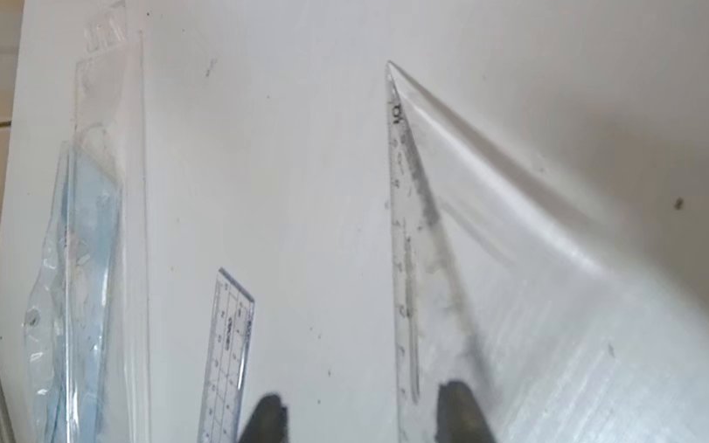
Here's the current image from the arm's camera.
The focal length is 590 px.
Of the surface at (x=148, y=0) and the surface at (x=536, y=262), the one in front from the camera's view is the surface at (x=536, y=262).
The difference in camera distance, the surface at (x=93, y=176) minus the surface at (x=473, y=173), is 0.20 m.
The straight-line distance between the surface at (x=531, y=31) and the surface at (x=148, y=0) is 0.21 m.
The image puts the surface at (x=578, y=93) at a depth of 0.12 m.
From the viewpoint of this photo, the surface at (x=127, y=114) is 0.30 m away.
Relative to the camera, the surface at (x=531, y=31) sits at a depth of 0.12 m.
Measured in 3D, the distance from the surface at (x=473, y=173) to the surface at (x=93, y=176) is 0.27 m.
